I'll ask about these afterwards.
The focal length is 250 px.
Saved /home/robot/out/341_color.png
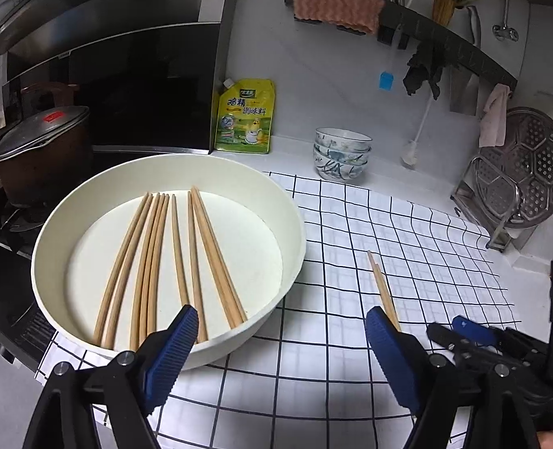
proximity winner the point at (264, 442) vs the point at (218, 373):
The point at (264, 442)
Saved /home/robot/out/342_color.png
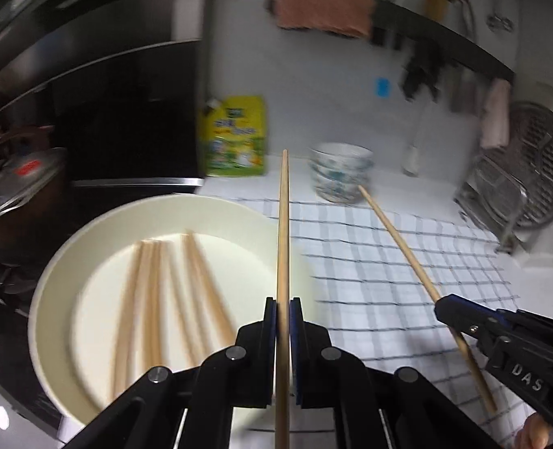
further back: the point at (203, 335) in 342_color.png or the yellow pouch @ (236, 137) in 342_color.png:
The yellow pouch @ (236, 137) in 342_color.png
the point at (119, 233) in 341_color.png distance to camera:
0.273 m
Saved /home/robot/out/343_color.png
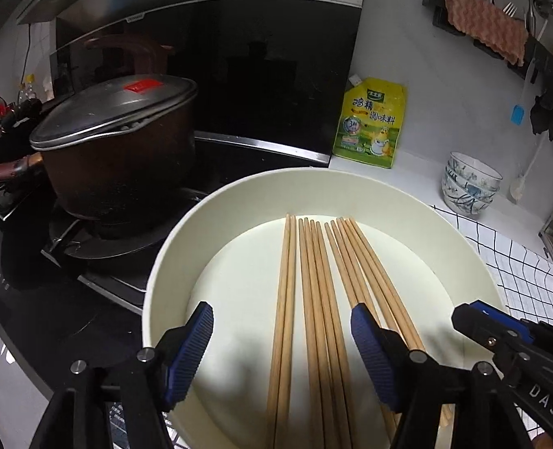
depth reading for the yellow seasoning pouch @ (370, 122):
0.437 m
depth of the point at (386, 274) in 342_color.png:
0.341 m
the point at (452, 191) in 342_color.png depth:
0.577 m
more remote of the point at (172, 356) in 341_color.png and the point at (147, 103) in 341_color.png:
The point at (147, 103) in 341_color.png
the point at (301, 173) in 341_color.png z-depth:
0.526 m
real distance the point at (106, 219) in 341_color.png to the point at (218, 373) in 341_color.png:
0.252 m
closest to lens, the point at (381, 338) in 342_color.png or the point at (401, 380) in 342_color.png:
The point at (401, 380) in 342_color.png
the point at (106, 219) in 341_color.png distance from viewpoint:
0.288 m
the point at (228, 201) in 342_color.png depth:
0.306 m
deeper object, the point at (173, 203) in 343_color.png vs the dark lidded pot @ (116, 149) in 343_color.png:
The point at (173, 203) in 343_color.png
